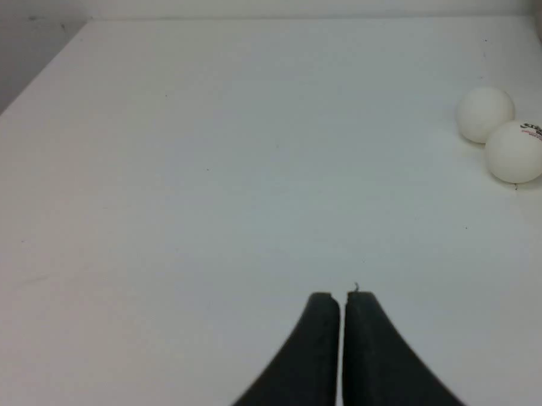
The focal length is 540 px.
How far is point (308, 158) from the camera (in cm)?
37.7
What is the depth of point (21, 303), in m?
0.291
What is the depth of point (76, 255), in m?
0.315
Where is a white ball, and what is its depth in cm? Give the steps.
Position in the image: (486, 104)
Edges: (459, 131), (505, 93)
Span in pixels = √((505 - 459)² + (131 - 93)²) = 60 px
Physical span ≈ 3.9 cm
Depth = focal length · physical span / span in pixels = 540 · 3.9 / 60 = 35.1 cm
